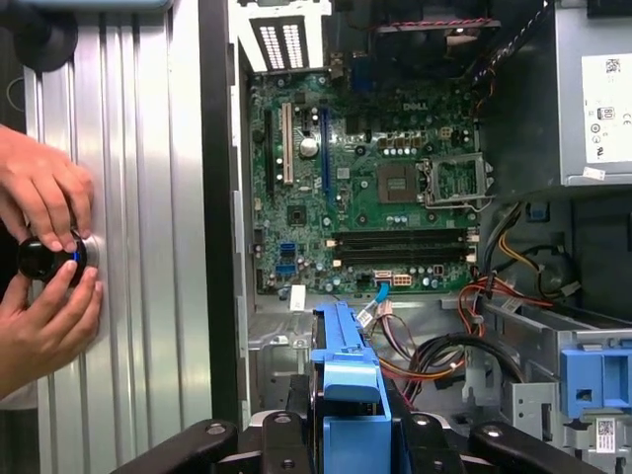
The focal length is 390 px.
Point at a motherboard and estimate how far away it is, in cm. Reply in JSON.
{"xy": [369, 180], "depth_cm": 42.6}
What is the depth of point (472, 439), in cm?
10.4
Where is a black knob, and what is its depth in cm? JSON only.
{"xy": [40, 264], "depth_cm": 40.6}
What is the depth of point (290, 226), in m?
0.428
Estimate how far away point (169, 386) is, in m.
0.451
